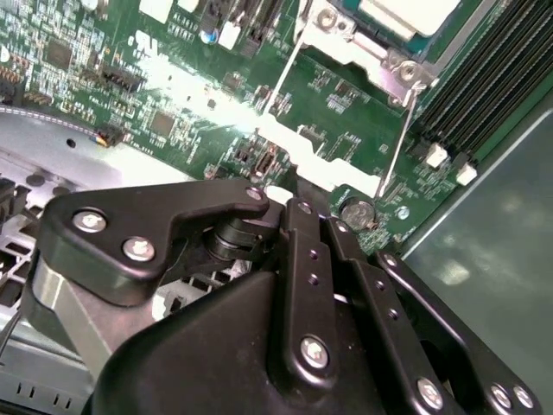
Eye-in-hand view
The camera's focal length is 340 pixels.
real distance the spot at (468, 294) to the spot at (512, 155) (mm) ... 76
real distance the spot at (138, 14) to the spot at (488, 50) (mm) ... 165
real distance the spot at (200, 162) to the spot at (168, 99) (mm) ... 38
